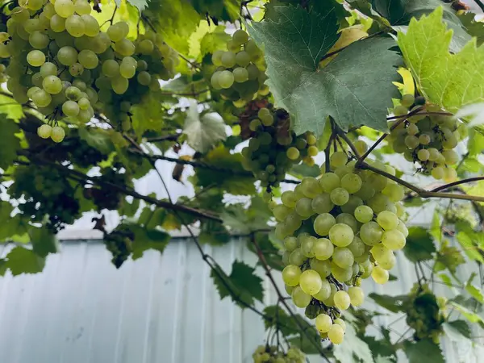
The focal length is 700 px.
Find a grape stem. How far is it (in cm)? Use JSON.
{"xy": [281, 296], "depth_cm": 94.3}
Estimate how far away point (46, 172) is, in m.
0.942
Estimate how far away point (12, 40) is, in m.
0.603
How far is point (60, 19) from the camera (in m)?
0.573
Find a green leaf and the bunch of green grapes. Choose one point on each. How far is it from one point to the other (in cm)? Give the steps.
Green leaf: at (331, 82), depth ≈ 54.7 cm
Bunch of green grapes: at (339, 238), depth ≈ 52.7 cm
Gap in the image plane ≈ 12.1 cm
Depth gap = 54.7 − 52.7 = 2.0 cm
Straight-line distance = √(gap in the image plane² + depth gap²) = √(12.1² + 2.0²) = 12.3 cm
